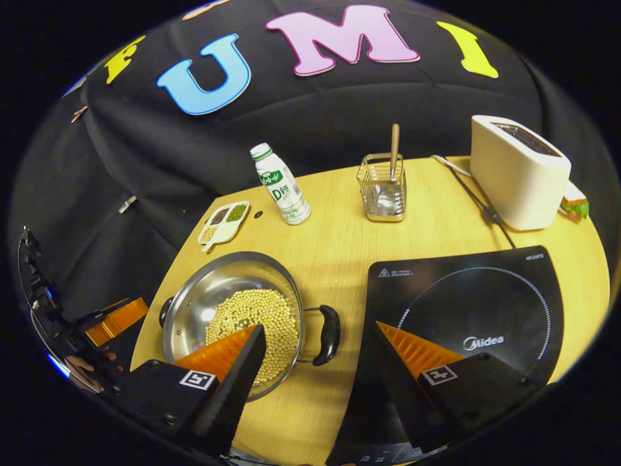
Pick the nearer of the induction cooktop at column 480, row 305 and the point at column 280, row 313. The induction cooktop at column 480, row 305.
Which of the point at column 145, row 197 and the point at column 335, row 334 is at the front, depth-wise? The point at column 335, row 334.
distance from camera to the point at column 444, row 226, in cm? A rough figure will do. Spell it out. Thirty-two centimetres.
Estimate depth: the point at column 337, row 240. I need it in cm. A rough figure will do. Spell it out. Thirty-nine centimetres.
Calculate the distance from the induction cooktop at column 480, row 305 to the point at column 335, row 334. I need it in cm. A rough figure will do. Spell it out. Nineteen centimetres.
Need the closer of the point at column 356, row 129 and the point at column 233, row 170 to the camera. The point at column 356, row 129.
